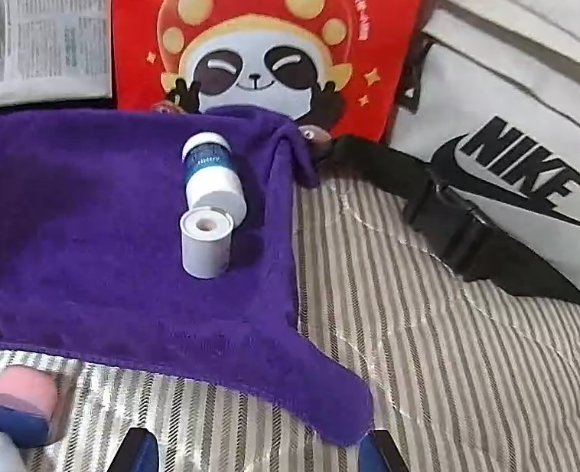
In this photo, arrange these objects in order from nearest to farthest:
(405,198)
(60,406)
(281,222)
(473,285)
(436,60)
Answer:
(60,406), (281,222), (473,285), (436,60), (405,198)

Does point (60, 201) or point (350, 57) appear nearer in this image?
point (60, 201)

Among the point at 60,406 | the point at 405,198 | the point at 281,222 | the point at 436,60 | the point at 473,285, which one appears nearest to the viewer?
the point at 60,406

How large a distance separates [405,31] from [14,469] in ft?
1.20

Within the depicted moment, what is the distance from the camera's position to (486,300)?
0.30 meters

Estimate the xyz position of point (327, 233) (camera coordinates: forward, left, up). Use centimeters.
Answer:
(32.5, -2.6, 0.2)

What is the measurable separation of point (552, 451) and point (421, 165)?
23.0 cm

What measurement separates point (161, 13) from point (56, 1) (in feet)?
0.29

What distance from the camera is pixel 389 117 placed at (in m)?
0.39

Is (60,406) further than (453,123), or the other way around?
(453,123)

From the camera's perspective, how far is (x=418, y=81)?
1.154 ft

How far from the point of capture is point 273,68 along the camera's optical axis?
347 mm

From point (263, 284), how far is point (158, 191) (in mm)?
135

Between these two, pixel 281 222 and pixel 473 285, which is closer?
pixel 281 222

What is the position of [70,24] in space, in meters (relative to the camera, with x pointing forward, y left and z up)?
(0.320, 0.168, 0.176)

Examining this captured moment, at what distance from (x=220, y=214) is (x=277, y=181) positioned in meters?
0.05

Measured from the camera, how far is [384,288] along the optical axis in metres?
0.29

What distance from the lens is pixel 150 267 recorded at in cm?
27.2

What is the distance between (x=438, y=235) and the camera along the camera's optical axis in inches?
12.58

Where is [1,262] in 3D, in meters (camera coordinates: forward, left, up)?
(0.260, 0.183, -0.010)

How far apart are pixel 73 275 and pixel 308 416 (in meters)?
0.16

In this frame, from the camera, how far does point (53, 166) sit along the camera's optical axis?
0.34 metres

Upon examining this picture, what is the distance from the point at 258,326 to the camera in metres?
0.21
